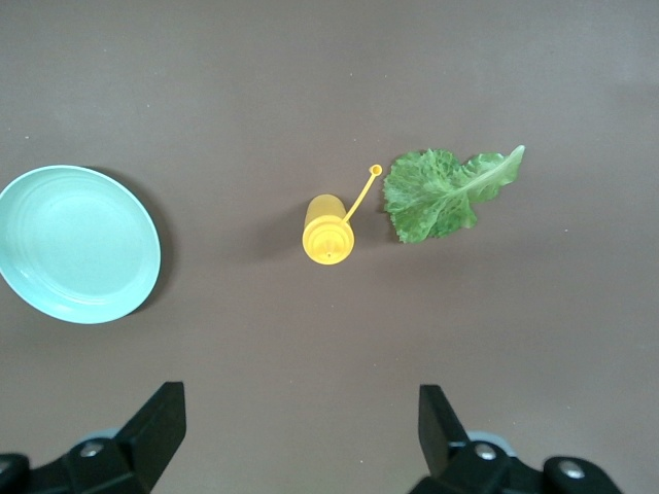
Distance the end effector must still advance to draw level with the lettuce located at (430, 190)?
Approximately 12.9 in
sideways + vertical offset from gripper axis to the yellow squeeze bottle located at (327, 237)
Right by 0.4 in / up by 1.9 in
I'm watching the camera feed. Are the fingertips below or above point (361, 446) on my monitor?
Above
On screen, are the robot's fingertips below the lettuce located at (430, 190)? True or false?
True
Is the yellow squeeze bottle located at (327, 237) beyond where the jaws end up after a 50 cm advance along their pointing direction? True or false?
False
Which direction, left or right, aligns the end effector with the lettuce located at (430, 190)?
Right
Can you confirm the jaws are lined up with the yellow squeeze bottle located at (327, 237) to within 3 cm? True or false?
False
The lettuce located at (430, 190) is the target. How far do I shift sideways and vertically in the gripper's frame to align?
Right by 5.2 in / up by 3.6 in
